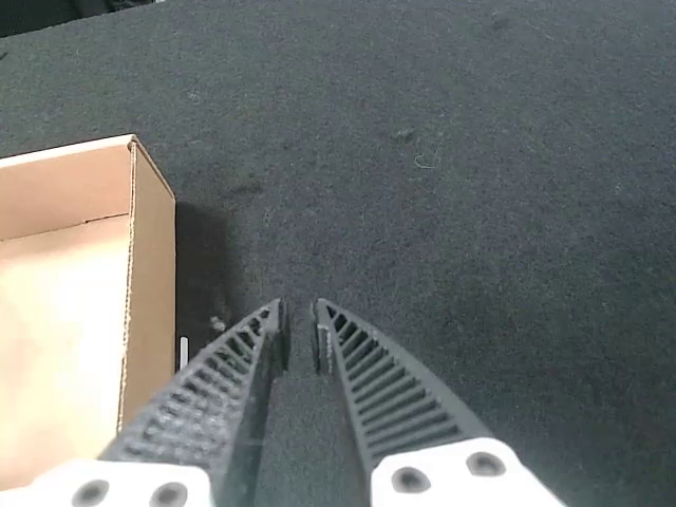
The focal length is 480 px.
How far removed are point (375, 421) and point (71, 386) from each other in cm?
18.5

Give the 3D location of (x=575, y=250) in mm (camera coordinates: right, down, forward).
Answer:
(114, 1, 225)

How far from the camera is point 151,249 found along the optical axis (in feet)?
0.71

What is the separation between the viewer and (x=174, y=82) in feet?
1.05

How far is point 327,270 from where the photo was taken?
0.776 feet

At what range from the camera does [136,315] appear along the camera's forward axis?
0.19 metres

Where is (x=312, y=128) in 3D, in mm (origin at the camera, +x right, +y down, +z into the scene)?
(-12, -71, 284)

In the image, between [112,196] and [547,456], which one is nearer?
[547,456]

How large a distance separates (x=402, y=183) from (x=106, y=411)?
18.0cm

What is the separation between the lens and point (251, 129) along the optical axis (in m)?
0.29

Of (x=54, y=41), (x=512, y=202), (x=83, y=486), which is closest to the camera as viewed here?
(x=83, y=486)

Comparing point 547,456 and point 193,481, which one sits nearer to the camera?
point 193,481

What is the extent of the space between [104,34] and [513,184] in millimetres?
313

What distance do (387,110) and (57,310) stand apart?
208 mm

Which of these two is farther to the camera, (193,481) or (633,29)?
(633,29)

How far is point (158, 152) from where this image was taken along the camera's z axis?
29.1 cm

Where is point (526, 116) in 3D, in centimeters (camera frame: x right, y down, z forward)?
(10.8, -7.3, 26.7)

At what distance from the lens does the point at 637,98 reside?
0.863ft

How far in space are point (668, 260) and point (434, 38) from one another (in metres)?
0.19

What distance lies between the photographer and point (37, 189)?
235mm

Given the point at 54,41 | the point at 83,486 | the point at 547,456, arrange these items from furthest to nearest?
the point at 54,41 > the point at 547,456 > the point at 83,486

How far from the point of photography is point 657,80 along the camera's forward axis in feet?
0.88

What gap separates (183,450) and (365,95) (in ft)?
0.81
